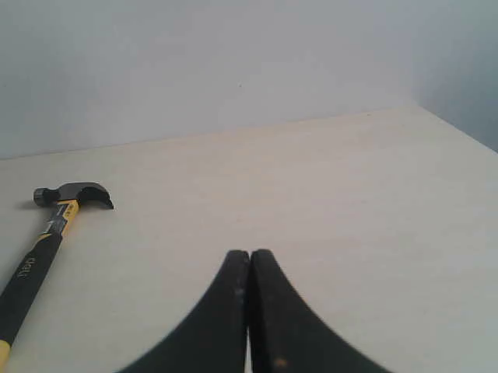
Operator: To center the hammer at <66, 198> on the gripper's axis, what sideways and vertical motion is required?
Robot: Left by 23.2 cm, then down by 13.3 cm
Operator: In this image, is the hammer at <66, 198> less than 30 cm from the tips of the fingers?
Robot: No
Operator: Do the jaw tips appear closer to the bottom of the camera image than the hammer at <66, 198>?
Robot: Yes
